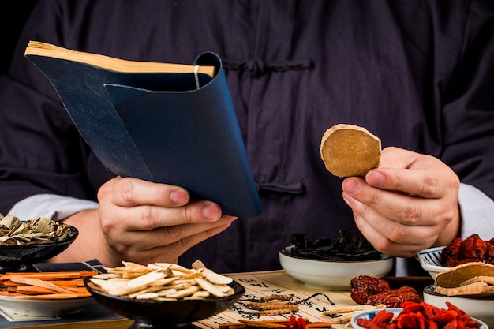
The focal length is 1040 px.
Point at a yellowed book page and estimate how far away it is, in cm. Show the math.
Pixel: (113, 61)
Endpoints: (26, 49), (214, 74)
Size in the image = sqrt((214 - 26)**2 + (74 - 49)**2) = 190 px
True size ~ 13.9 cm
Distance from the camera = focal length * true size / size in the image = 1040 * 13.9 / 190 = 76.1 cm
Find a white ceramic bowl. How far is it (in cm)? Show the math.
Pixel: (331, 270)
Endpoints: (282, 267), (389, 271)
Size in the image = sqrt((389 - 282)**2 + (271 - 267)**2) = 107 px
True size ~ 9.3 cm
Distance from the camera = focal length * true size / size in the image = 1040 * 9.3 / 107 = 90.4 cm
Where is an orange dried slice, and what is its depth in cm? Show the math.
Pixel: (349, 151)
Endpoints: (320, 145), (380, 155)
Size in the image = sqrt((380 - 320)**2 + (155 - 145)**2) = 61 px
True size ~ 4.9 cm
Distance from the camera = focal length * true size / size in the image = 1040 * 4.9 / 61 = 83.5 cm
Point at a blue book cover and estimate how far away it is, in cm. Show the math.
Pixel: (160, 127)
Endpoints: (26, 54), (255, 184)
Size in the image = sqrt((255 - 26)**2 + (184 - 54)**2) = 263 px
True size ~ 20.2 cm
Distance from the camera = focal length * true size / size in the image = 1040 * 20.2 / 263 = 79.9 cm
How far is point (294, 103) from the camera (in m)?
1.117
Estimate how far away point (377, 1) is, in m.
1.142
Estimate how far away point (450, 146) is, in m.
1.146
